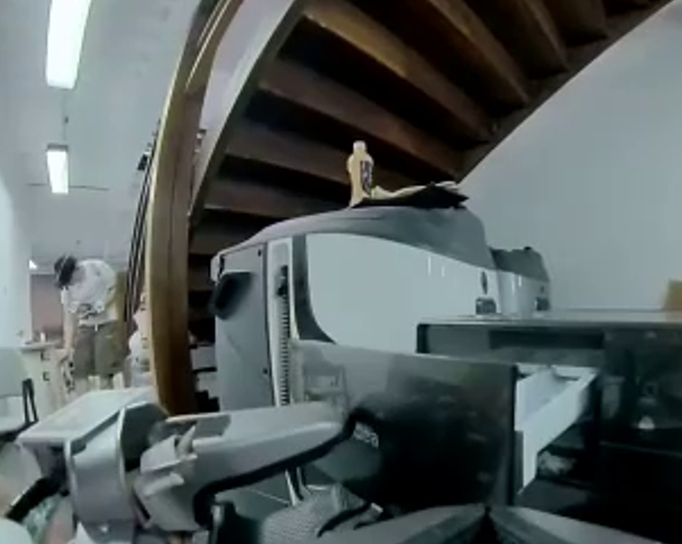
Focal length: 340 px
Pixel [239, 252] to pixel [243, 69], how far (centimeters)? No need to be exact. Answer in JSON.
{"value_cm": 75}
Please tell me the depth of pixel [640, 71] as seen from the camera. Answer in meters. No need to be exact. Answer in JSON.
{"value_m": 1.19}
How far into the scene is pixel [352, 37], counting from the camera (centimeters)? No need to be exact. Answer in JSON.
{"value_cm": 117}
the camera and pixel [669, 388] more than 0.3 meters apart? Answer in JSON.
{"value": false}
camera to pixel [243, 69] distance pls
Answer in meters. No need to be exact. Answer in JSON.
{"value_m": 1.22}
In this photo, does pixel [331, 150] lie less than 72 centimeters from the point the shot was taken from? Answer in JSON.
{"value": false}
